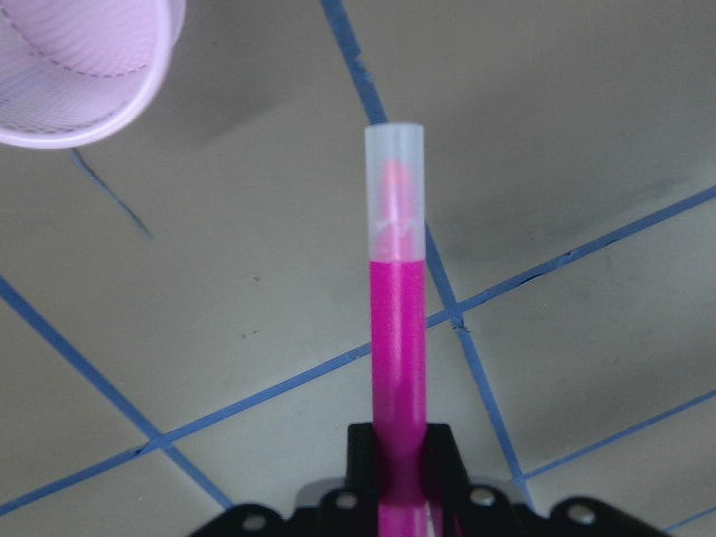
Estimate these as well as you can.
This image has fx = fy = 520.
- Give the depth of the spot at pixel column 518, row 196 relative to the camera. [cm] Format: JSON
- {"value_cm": 34.0}
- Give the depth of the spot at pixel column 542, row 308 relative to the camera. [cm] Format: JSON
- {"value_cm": 39.7}
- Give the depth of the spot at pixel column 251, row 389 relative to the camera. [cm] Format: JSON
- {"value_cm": 38.1}
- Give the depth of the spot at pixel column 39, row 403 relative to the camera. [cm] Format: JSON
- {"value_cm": 34.9}
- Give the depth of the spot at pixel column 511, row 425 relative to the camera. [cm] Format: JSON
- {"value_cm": 46.6}
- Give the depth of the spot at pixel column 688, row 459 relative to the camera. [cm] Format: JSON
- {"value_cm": 55.9}
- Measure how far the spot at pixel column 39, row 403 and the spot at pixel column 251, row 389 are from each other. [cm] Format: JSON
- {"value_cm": 14.0}
